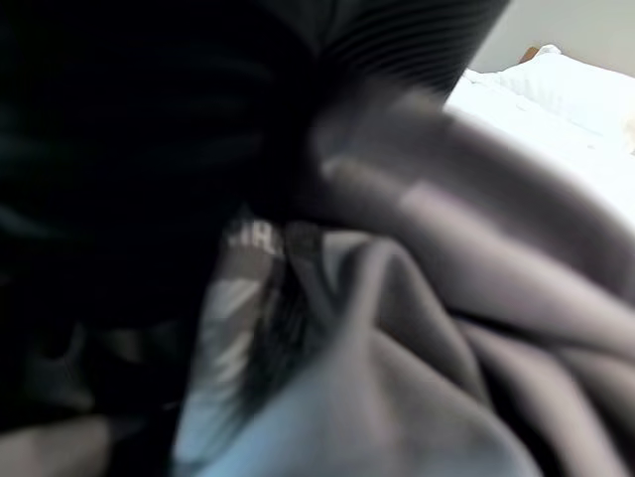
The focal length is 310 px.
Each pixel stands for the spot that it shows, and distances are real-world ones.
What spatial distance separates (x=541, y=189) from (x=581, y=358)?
4.8 cm

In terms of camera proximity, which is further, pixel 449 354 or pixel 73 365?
pixel 73 365

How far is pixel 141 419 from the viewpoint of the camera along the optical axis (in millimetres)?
85

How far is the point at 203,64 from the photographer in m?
0.064

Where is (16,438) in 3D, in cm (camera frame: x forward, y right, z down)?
(8.6, -8.0, 5.1)

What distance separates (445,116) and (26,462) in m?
0.141

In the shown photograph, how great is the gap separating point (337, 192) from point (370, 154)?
0.051 ft

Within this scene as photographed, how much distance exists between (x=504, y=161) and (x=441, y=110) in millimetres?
25

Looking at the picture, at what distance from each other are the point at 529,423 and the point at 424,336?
0.143 feet

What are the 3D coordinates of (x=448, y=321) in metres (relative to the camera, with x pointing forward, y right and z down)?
(0.066, 0.031, 0.014)

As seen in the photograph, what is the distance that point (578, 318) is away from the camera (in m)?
0.066

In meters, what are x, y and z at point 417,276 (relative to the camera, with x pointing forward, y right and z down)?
(0.068, 0.025, 0.005)

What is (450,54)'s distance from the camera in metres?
0.080

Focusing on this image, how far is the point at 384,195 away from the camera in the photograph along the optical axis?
0.079 m

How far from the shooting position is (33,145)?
0.067 metres

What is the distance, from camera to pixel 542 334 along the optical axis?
6.8cm

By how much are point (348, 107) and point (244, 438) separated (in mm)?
90

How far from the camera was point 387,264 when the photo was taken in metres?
0.067

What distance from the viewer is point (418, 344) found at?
0.212 feet
